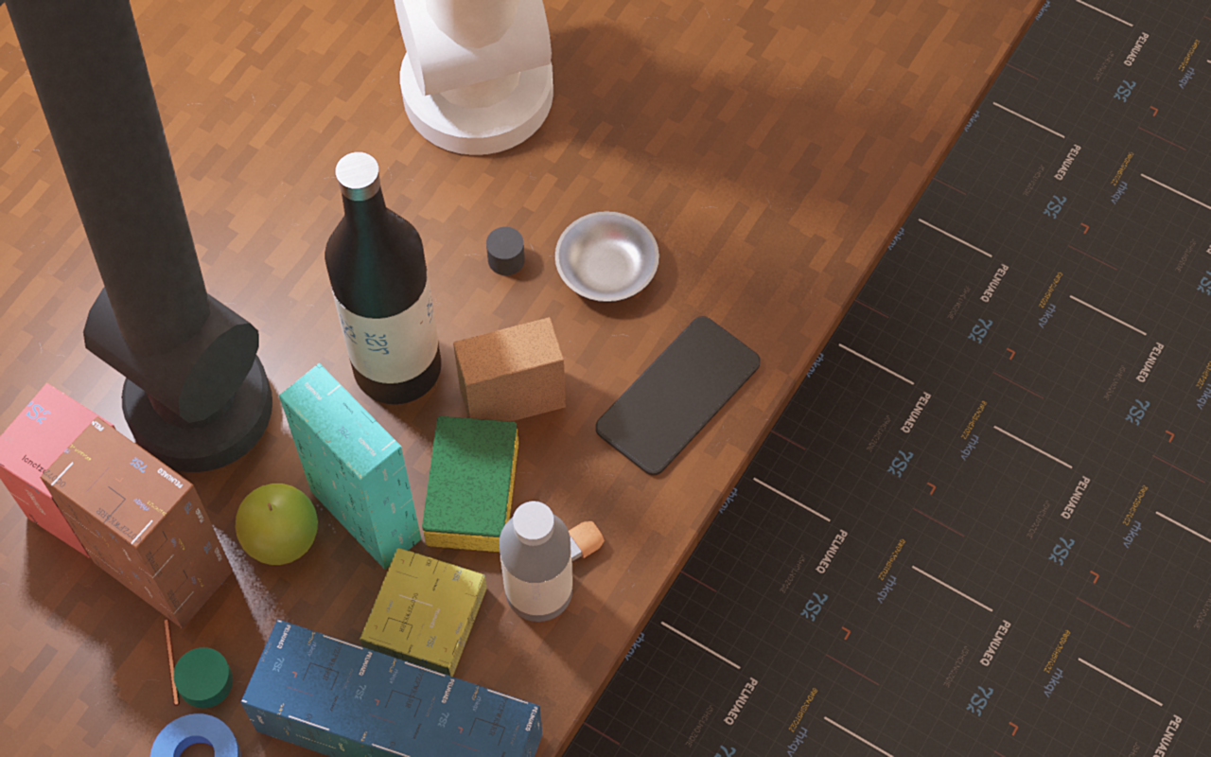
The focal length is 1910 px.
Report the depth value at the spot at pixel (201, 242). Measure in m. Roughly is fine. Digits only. 1.7
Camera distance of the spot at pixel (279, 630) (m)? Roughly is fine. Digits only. 1.4
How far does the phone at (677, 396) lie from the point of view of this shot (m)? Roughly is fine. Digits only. 1.6
